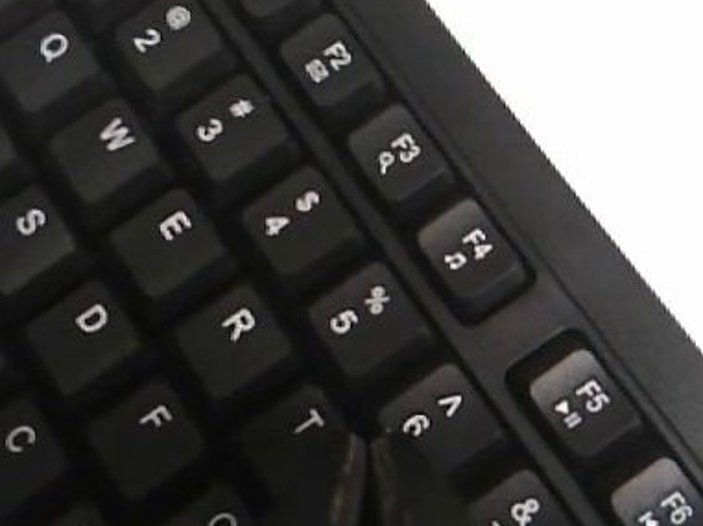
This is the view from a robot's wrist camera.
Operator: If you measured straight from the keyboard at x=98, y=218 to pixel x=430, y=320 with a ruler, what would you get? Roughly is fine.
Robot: Approximately 6 cm.
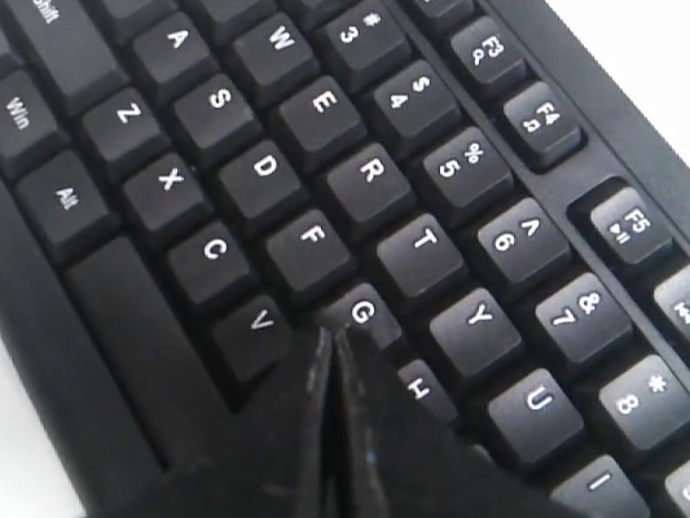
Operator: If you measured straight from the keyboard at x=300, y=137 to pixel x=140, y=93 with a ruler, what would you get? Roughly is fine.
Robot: Approximately 4 cm.
